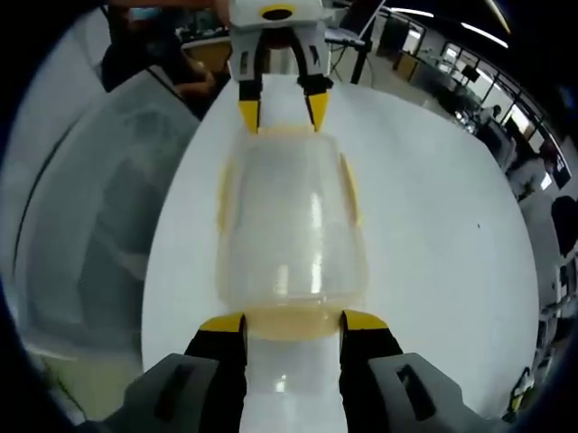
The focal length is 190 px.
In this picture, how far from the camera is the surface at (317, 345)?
About 167 millimeters from the camera.
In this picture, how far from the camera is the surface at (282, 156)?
About 233 millimeters from the camera.
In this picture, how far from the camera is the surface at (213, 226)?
About 216 millimeters from the camera.
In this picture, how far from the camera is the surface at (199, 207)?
About 229 millimeters from the camera.
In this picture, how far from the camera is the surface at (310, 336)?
About 105 millimeters from the camera.
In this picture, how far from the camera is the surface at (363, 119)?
About 367 millimeters from the camera.
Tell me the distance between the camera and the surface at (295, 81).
434 millimeters.
